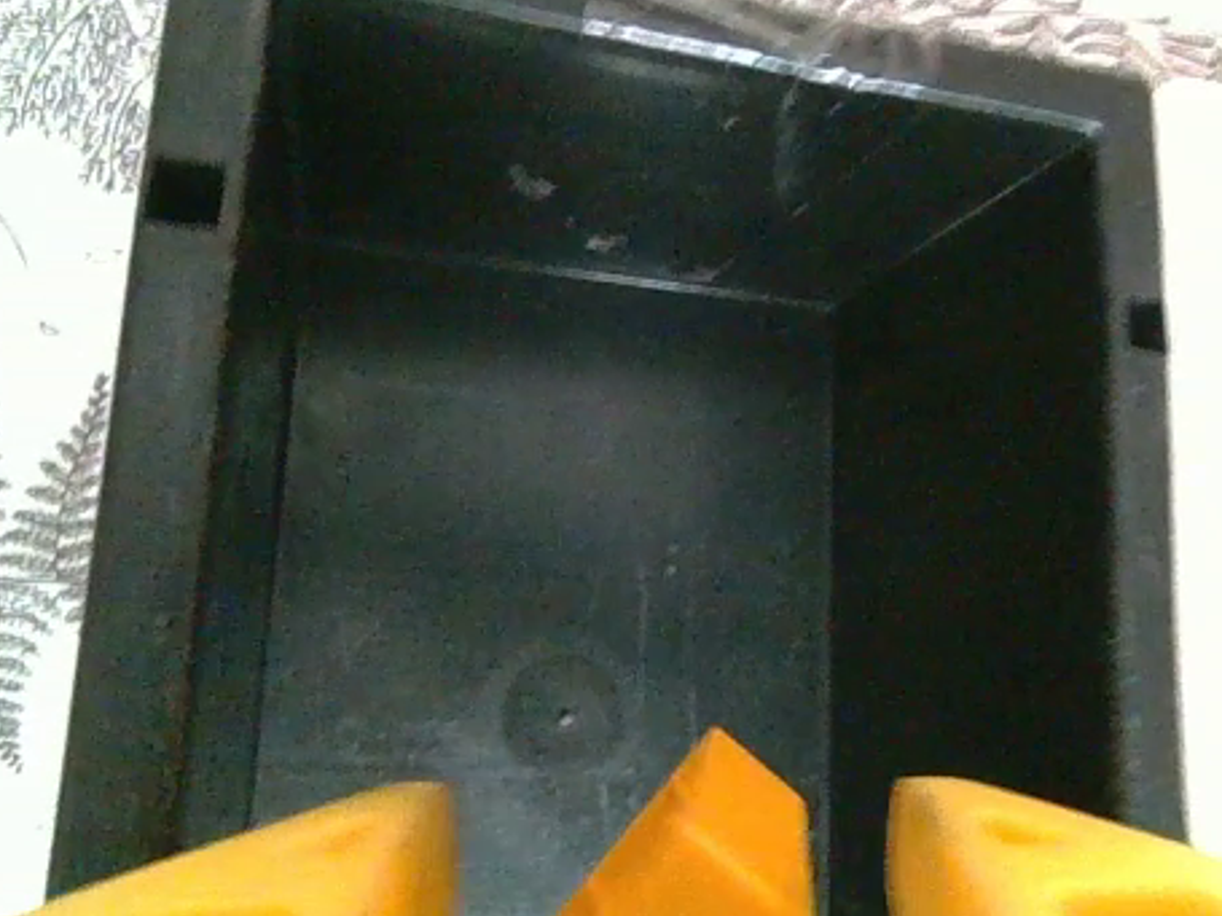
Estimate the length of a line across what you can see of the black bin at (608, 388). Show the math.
True size: about 11.7 cm
Edge pixels: (111, 437), (1165, 576)
Apparent size = sqrt((1165 - 111)^2 + (576 - 437)^2) = 1063 px
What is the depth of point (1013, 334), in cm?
14.7
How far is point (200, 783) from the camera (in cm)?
10.7
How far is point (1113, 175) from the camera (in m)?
0.133
